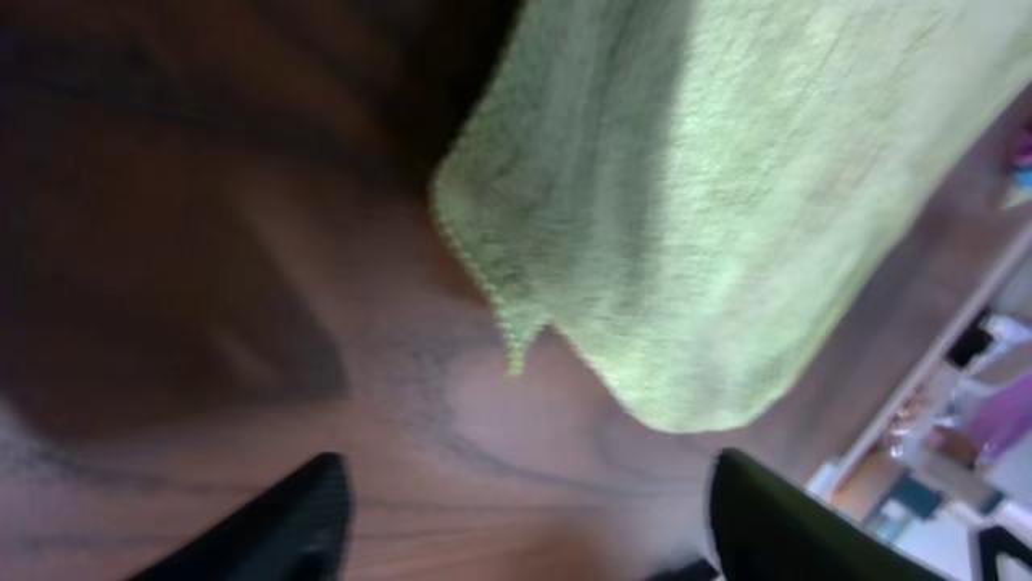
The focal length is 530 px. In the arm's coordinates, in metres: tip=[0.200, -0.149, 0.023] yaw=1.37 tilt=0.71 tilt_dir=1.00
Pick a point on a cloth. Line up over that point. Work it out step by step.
Cloth: at (711, 144)
Going straight down, the gripper lands at: (414, 361)
Error right in the image ≈ 0.090 m
Error up in the image ≈ 0.029 m
Image right, in the arm's axes = (cos(yaw), sin(yaw)) = (cos(1.37), sin(1.37)) = (0.199, 0.980)
Image up, in the arm's axes = (-sin(yaw), cos(yaw)) = (-0.980, 0.199)
Move = error right × image right + error up × image up = 0.090 × (0.199, 0.980) + 0.029 × (-0.980, 0.199) = (-0.011, 0.094) m
Goal = tip + move = (0.200, -0.149) + (-0.011, 0.094) = (0.189, -0.055) m
Length of the move = √((-0.011)² + 0.094²) = 0.095 m
Already lined up (within 0.02 m)? 0.095 ≥ 0.02, so no
